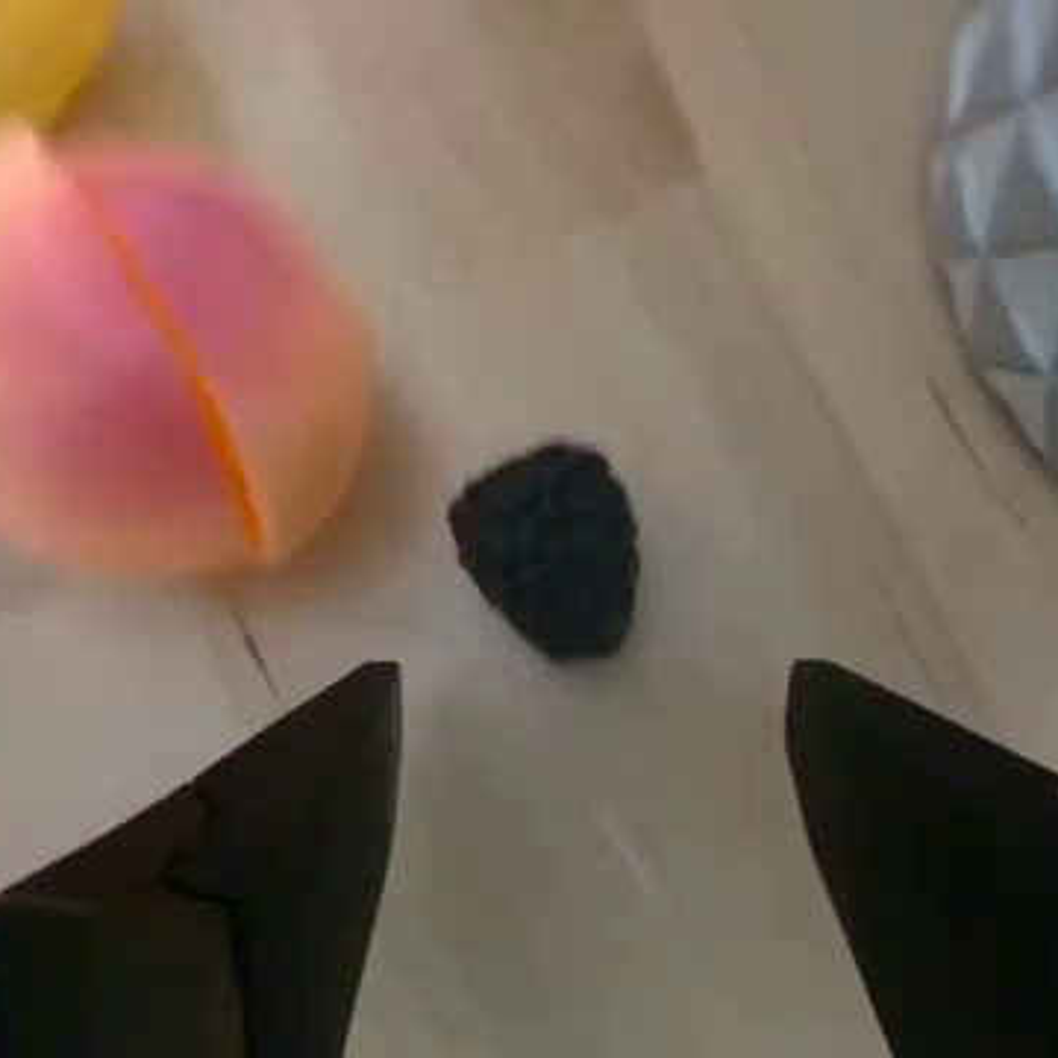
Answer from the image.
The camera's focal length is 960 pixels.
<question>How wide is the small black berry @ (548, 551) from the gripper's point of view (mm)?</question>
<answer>Probably around 21 millimetres.</answer>
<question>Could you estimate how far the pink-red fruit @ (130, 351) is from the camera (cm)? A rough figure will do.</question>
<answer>Around 10 centimetres.</answer>
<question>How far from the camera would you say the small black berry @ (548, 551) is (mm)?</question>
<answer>Looks like 116 millimetres.</answer>
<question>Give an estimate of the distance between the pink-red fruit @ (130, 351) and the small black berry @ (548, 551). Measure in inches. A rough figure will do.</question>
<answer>Around 2 inches, point to point.</answer>
